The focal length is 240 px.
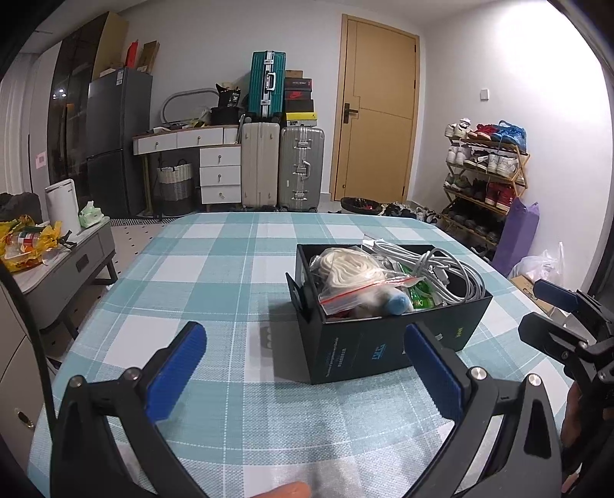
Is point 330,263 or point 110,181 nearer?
point 330,263

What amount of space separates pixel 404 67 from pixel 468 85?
84.0cm

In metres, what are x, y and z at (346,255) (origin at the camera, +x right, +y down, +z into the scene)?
(0.039, 0.000, 0.224)

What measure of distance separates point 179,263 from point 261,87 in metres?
1.733

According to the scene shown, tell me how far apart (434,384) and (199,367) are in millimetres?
182

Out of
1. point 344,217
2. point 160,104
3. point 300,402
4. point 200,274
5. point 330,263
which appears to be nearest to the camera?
point 300,402

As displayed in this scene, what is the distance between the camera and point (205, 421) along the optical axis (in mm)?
130

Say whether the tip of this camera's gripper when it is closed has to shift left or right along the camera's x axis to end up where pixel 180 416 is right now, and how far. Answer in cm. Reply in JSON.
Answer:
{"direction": "left", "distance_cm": 9.5}

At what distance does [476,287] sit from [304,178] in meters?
1.743

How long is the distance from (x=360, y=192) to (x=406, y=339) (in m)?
2.511

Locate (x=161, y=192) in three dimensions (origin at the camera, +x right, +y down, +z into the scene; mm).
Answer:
(-1245, -543, 1708)

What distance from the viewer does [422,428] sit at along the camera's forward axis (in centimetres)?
13.1

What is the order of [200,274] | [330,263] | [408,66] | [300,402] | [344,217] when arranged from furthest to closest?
1. [408,66]
2. [344,217]
3. [200,274]
4. [330,263]
5. [300,402]

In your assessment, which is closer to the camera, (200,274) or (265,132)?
(200,274)

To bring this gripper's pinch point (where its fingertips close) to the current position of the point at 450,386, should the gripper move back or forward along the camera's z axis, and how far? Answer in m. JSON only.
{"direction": "back", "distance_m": 0.067}

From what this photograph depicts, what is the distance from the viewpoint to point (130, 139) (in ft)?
4.777

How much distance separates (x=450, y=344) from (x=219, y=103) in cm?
201.3

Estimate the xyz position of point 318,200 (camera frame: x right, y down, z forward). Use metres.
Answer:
(0.105, -0.455, 1.933)

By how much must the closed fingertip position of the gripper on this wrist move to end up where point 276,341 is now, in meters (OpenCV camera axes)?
(-0.028, 0.049, 0.085)

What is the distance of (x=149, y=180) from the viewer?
172.0 cm

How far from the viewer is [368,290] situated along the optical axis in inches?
6.13

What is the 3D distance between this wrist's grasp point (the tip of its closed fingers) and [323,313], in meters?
0.022

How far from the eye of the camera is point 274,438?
0.128m

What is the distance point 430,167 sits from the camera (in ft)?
6.888

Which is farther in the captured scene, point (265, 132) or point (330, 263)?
point (265, 132)

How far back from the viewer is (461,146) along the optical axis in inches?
52.26

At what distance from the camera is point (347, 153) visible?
7.313 feet
